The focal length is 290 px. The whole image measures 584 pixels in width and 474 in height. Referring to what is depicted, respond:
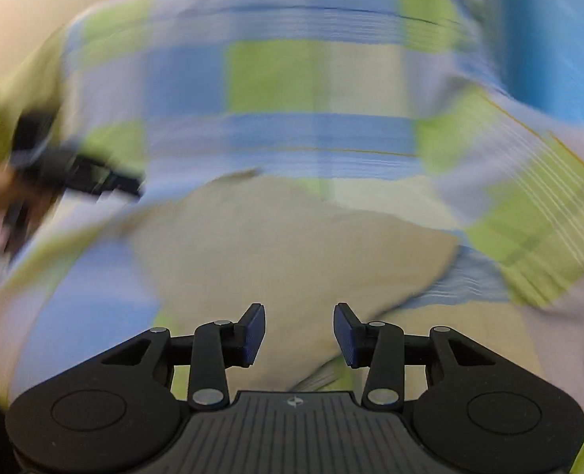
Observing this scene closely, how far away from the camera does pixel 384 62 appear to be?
0.46 meters

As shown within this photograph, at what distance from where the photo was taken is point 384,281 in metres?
0.26

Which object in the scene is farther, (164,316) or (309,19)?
(309,19)

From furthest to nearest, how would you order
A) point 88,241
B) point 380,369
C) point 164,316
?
point 88,241
point 164,316
point 380,369

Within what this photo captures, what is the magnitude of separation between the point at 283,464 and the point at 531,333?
0.864 feet

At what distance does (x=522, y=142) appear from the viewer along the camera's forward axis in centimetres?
26.3

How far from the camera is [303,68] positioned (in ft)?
1.59

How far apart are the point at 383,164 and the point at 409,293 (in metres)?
0.31

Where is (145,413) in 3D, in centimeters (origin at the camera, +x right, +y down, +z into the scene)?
(-2.9, 3.4, 4.5)

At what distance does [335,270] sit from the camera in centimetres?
28.1

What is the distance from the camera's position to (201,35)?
452 millimetres

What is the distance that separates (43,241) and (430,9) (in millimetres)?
863

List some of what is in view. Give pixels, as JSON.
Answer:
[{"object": "beige wall", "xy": [18, 23]}]

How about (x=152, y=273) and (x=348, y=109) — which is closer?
(x=152, y=273)

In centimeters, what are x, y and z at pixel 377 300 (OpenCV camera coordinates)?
(7.3, 5.4, 24.3)

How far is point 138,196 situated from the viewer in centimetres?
37.1

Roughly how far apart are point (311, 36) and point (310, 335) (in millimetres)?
512

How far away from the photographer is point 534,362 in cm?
16.6
